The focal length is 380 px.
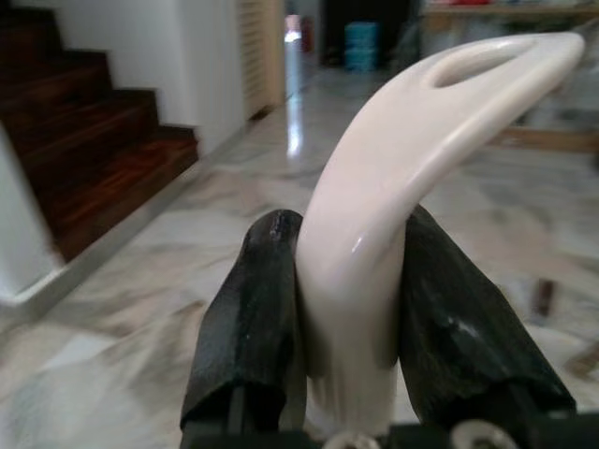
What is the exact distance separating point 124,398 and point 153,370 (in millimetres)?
83

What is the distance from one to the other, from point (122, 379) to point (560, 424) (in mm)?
1014

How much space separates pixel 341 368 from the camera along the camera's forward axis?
7.2cm

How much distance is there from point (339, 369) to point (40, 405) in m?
1.074

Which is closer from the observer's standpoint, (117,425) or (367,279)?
(367,279)

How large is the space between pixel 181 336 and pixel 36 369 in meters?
0.347

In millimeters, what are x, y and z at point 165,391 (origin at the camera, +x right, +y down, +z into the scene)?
(-311, 400, 886)

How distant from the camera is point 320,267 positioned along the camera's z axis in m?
0.064

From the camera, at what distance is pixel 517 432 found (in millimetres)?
83

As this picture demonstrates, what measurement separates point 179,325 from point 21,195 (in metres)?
0.519

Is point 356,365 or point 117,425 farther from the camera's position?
point 117,425

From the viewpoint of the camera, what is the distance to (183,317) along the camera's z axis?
41.79 inches

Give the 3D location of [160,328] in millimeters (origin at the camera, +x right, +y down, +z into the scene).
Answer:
(-374, 294, 1029)

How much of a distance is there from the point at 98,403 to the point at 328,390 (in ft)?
3.268

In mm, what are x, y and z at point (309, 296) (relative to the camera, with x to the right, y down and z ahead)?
(2, 13, 67)

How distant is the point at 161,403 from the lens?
2.832 feet

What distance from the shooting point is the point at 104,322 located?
1.056 metres

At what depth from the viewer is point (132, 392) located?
886mm

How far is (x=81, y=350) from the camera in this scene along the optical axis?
978mm

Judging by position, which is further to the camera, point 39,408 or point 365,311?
point 39,408

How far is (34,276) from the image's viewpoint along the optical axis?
1043 millimetres
